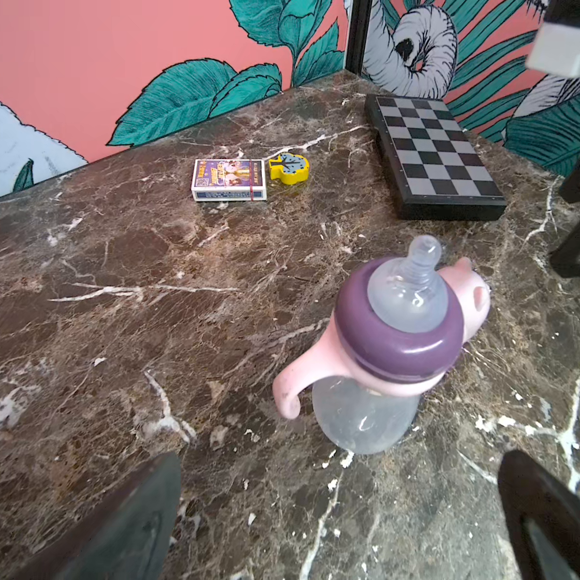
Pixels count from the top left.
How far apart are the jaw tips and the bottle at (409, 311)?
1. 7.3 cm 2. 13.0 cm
1

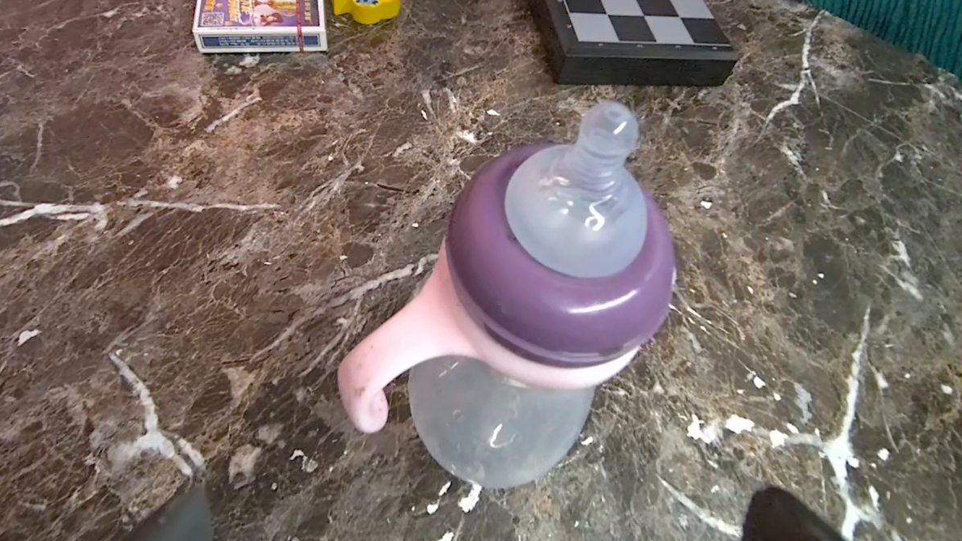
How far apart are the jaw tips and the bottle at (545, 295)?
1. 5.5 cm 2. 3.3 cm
1

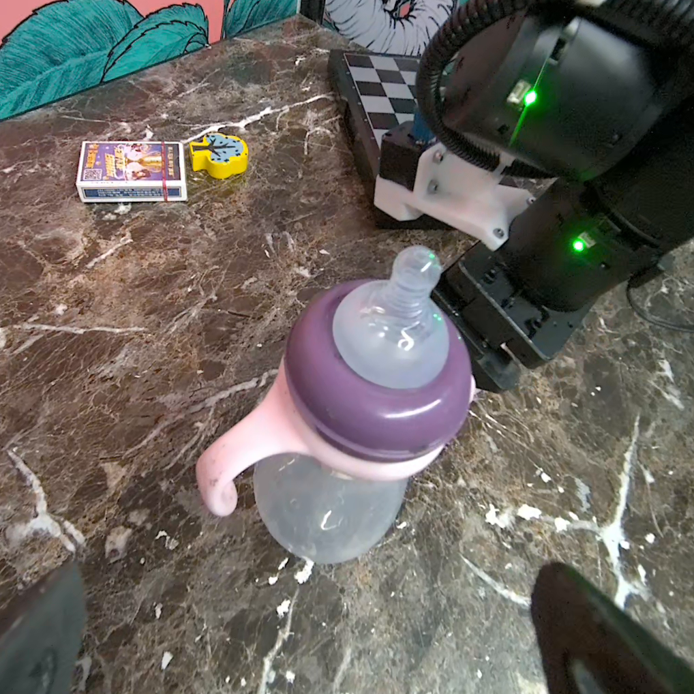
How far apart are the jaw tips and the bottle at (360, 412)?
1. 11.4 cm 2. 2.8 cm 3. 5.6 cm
3

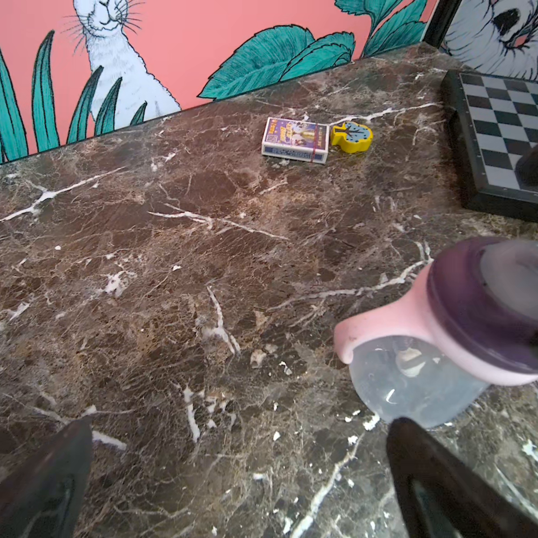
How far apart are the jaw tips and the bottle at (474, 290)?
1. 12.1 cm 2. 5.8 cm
1

